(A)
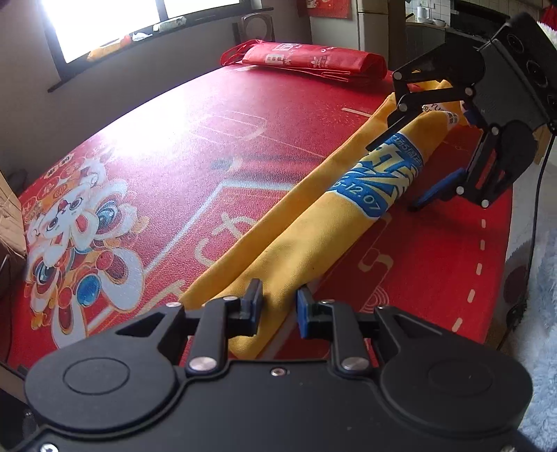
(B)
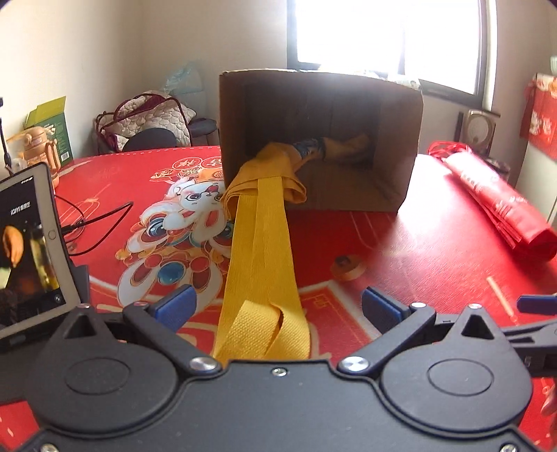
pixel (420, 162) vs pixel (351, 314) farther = pixel (420, 162)
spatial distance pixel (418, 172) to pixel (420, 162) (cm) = 8.7
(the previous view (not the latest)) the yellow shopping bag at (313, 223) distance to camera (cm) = 18.4
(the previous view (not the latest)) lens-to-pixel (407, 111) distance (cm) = 19.3
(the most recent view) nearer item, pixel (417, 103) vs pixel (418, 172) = pixel (417, 103)
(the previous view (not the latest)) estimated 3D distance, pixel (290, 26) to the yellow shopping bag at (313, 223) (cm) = 217.7
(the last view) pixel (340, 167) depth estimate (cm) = 46.4
